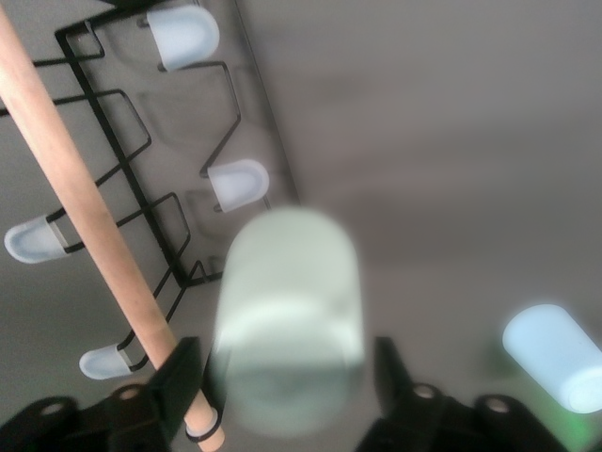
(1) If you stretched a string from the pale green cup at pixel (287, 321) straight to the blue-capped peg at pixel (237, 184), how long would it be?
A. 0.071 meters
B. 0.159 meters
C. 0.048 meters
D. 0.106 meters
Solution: A.
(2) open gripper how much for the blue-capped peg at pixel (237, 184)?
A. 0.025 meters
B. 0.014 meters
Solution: A.
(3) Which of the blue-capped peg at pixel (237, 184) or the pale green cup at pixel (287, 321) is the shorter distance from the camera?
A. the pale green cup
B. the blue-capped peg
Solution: A.
